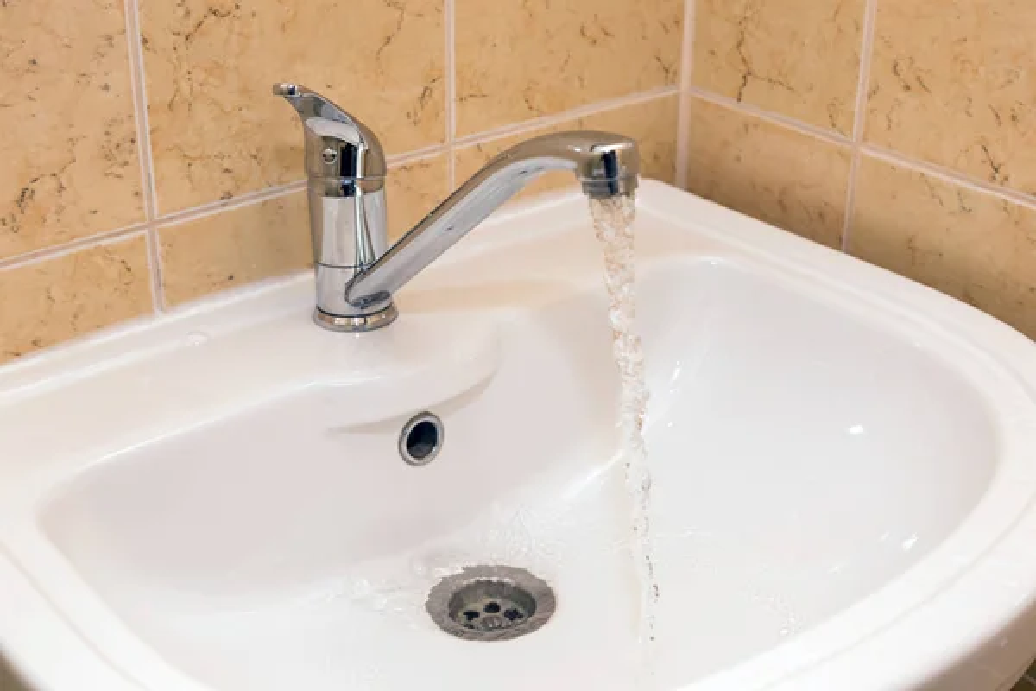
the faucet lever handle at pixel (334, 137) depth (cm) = 109
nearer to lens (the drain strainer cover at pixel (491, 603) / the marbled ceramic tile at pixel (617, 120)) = drain strainer cover
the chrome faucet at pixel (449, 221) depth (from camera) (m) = 1.09
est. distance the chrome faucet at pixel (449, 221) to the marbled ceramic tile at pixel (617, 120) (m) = 0.25
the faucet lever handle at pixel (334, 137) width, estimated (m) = 0.04
